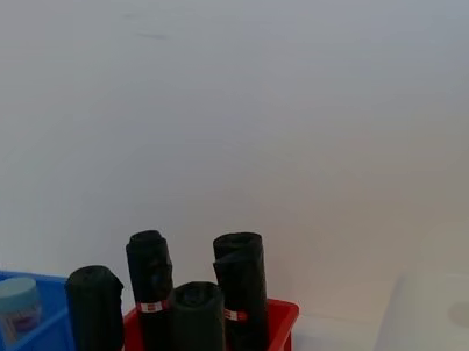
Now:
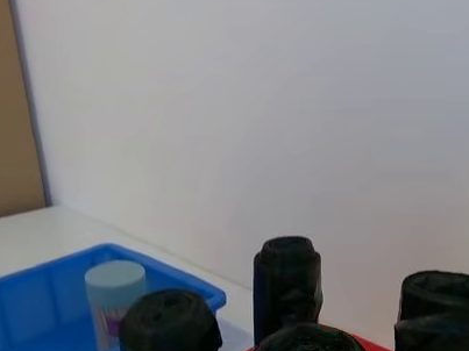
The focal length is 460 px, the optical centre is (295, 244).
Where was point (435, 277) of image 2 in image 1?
[229, 236]
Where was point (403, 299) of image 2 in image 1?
[215, 250]
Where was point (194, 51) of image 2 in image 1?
[35, 109]
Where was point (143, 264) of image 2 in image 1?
[32, 277]
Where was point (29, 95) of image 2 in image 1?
out of view
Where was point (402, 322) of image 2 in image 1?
[216, 260]
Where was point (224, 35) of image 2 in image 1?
[60, 97]
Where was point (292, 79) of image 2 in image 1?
[122, 126]
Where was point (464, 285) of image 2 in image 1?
[244, 237]
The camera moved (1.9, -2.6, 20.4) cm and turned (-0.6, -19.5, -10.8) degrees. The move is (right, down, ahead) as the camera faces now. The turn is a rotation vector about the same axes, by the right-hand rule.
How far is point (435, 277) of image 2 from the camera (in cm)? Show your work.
Match in image 1: (229, 236)
Lens distortion: small
Corrected for the turn = (229, 236) rotated by (0.6, 19.5, 10.8) degrees = (389, 234)
Disparity in x = 389 - 435 = -46 px
Pixels from centre = 389 - 295 = 94 px
Depth = (focal length * move right - pixels from centre * move ahead) / disparity = (460 * 1.9 - 94 * 20.4) / (-46) = (874 - 1917.6) / (-46) = -1043.6 / (-46) = 22.7 cm
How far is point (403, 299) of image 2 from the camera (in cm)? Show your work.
Match in image 1: (215, 250)
Lens distortion: small
Corrected for the turn = (215, 250) rotated by (0.6, 19.5, 10.8) degrees = (373, 245)
Disparity in y = 245 - 299 = -54 px
Pixels from centre = 245 - 244 = 1 px
Depth = (focal length * move down - pixels from centre * move ahead) / disparity = (460 * (-2.6) - 1 * 20.4) / (-54) = (-1196 - 20.4) / (-54) = -1216.4 / (-54) = 22.5 cm
